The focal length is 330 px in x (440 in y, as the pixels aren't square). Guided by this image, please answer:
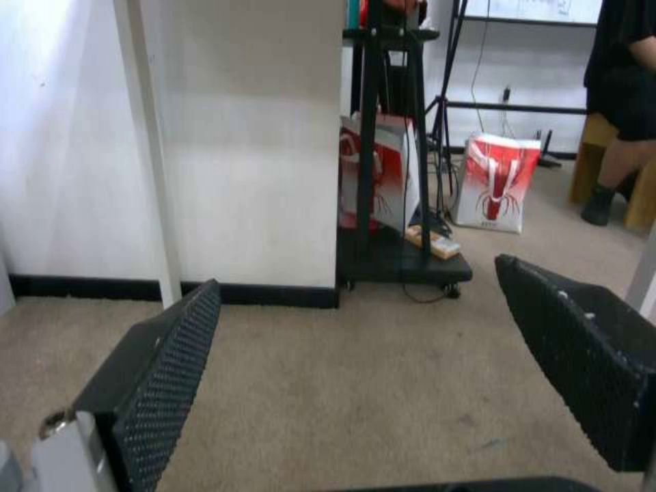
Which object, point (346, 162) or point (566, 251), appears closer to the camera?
point (346, 162)

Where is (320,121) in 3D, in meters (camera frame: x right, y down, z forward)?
(-0.020, -0.231, 0.786)

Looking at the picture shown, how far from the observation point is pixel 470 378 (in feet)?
2.47

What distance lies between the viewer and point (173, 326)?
0.09 m

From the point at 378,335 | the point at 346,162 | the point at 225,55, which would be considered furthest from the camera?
the point at 346,162

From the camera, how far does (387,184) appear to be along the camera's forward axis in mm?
1039

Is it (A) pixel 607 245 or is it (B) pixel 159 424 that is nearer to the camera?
(B) pixel 159 424

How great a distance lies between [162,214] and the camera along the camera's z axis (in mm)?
772

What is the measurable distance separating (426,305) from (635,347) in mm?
937

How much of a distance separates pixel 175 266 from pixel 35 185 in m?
0.38

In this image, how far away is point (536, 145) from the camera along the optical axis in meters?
1.37

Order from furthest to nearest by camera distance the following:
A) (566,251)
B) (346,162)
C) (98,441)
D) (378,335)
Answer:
(566,251)
(346,162)
(378,335)
(98,441)

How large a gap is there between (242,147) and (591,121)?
1838mm

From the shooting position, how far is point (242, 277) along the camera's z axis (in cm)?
91.1

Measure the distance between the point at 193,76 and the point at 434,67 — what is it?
227.6cm

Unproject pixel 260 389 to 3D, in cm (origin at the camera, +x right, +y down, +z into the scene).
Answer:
(-14.5, 21.7, 69.9)

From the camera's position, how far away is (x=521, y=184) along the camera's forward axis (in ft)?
4.56

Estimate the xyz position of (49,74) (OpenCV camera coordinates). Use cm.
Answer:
(-63.9, -30.5, 74.5)

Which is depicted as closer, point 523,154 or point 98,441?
point 98,441

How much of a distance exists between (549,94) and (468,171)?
1.91 m

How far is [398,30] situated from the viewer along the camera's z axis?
0.85m

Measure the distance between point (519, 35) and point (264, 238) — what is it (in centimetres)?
267.6

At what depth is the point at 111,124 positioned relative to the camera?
30.80 inches
